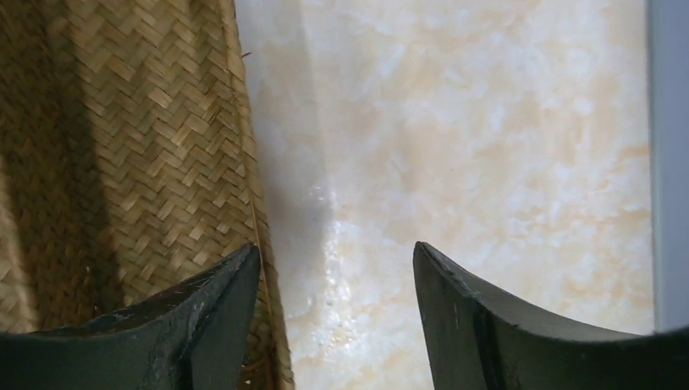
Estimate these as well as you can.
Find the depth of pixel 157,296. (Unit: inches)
4

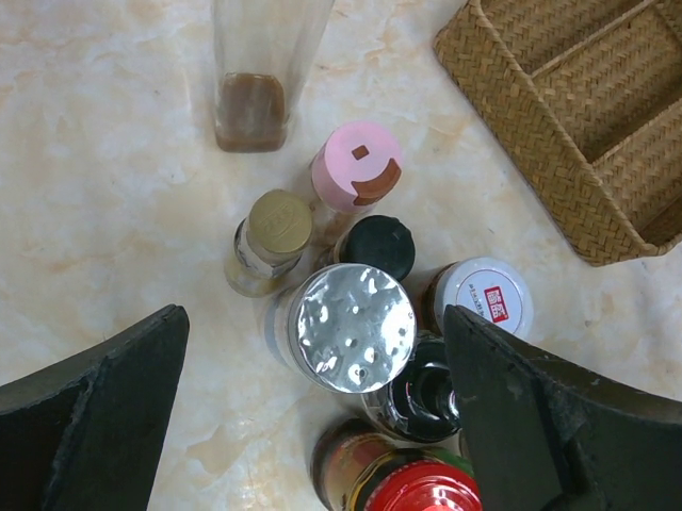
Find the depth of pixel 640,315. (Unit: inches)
17

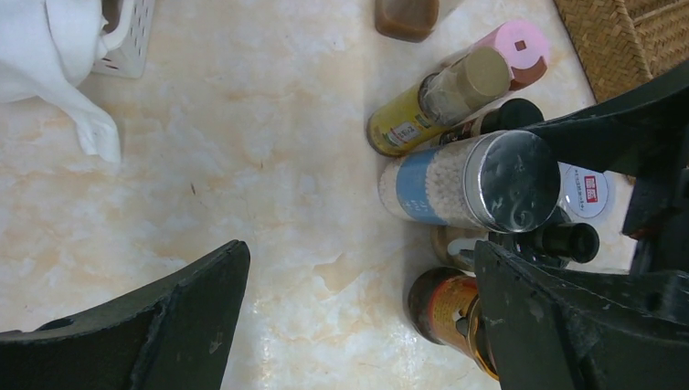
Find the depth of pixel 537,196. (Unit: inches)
9

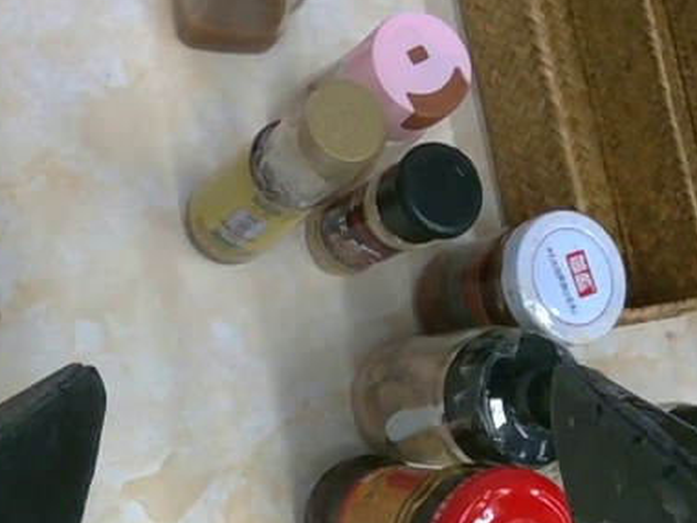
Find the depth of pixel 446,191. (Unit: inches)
13

